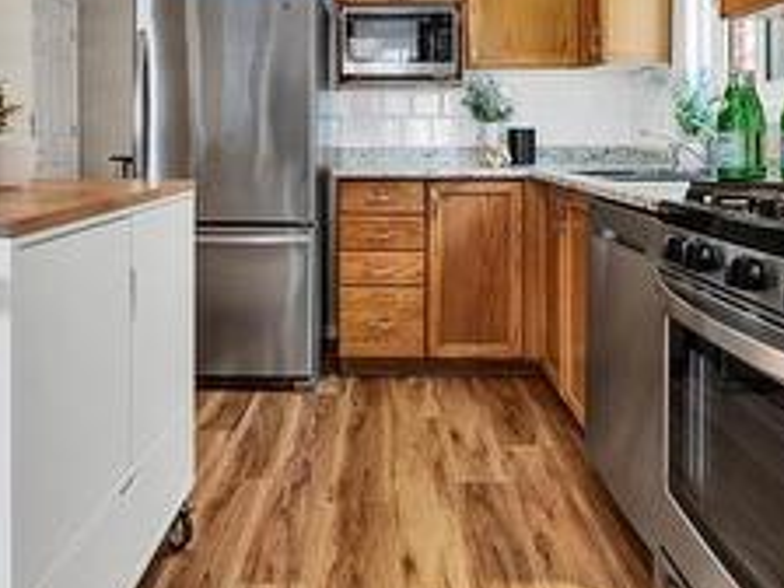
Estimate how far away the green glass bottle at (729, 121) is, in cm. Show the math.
Edges: (733, 76), (732, 181)
Actual size ≈ 30.9 cm
Size in the image = √((733 − 732)² + (181 − 76)²) = 105 px
Focal length ≈ 880 px
Distance = focal length × actual size / size in the image = 880 × 30.9 / 105 = 259.0 cm
